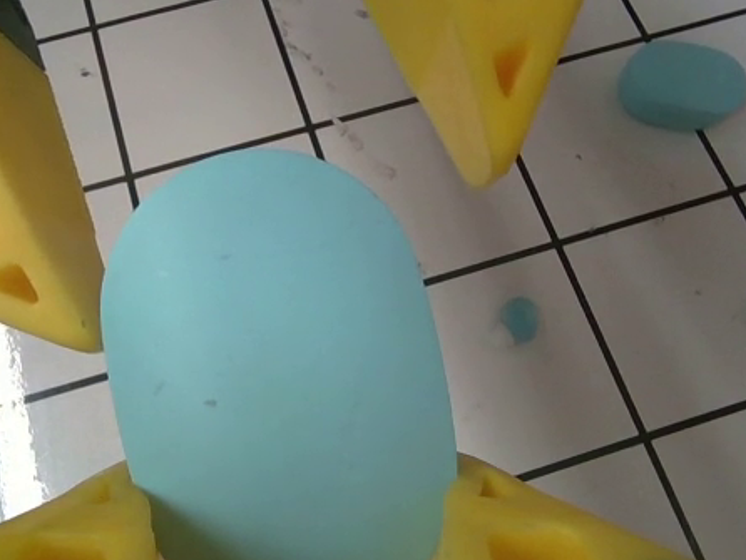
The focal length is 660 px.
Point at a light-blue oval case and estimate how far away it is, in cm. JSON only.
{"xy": [280, 392], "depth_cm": 7.8}
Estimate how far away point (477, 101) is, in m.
0.087
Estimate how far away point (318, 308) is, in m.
0.078
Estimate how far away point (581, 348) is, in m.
0.316
